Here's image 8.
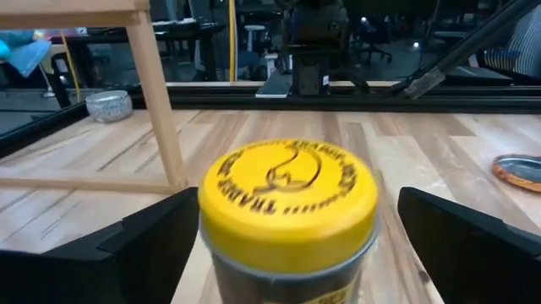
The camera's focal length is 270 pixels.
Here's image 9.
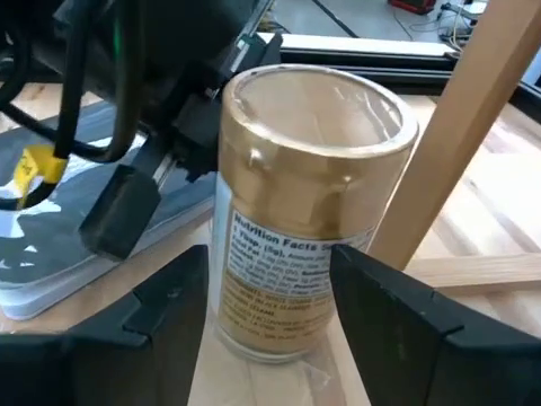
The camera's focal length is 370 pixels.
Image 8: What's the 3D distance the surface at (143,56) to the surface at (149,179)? The surface at (143,56) and the surface at (149,179) sit about 130 mm from each other.
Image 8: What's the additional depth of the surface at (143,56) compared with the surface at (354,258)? The depth gap between the surface at (354,258) and the farther surface at (143,56) is 135 mm.
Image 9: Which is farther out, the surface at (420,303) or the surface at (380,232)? Between the surface at (380,232) and the surface at (420,303), the one that lies farther from the camera is the surface at (380,232).
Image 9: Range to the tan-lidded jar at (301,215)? The distance between the lens and the tan-lidded jar at (301,215) is 109 mm.
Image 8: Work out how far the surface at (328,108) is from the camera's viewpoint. From where the picture was taken, the surface at (328,108) is about 442 mm away.
